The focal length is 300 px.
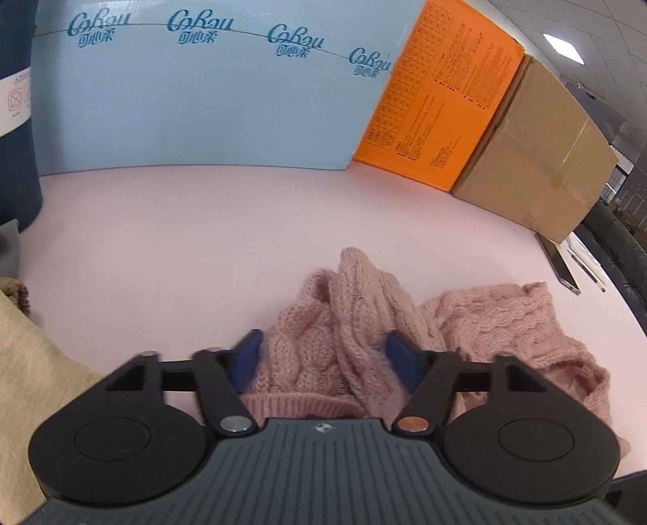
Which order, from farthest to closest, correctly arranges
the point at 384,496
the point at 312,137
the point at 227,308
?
the point at 312,137 → the point at 227,308 → the point at 384,496

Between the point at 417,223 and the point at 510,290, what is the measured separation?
13.4 centimetres

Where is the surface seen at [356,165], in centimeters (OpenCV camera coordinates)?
(4.5, -13.9, 40.1)

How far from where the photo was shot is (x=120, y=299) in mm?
150

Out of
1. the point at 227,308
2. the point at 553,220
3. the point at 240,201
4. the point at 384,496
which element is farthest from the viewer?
the point at 553,220

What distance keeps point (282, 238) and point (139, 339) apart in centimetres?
13.4

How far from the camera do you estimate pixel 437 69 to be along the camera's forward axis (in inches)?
12.69

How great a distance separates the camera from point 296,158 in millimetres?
325

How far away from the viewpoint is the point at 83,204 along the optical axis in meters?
0.185

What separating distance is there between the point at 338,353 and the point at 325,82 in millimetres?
256

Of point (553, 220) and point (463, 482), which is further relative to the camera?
point (553, 220)

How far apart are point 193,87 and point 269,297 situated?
193 mm

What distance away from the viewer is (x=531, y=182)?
444 millimetres

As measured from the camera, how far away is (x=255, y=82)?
0.774 ft

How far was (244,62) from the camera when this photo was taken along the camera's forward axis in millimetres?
216

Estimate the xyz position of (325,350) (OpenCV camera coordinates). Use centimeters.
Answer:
(0.1, 4.3, 15.3)

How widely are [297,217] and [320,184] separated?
78mm

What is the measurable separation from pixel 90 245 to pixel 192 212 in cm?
8.7

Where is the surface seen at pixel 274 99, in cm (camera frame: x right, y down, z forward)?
(-4.7, -16.1, 25.9)

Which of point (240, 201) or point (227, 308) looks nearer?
point (227, 308)

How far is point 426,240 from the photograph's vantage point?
320 mm

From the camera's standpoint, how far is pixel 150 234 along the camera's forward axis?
0.193 meters

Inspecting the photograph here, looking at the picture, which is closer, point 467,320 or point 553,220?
point 467,320
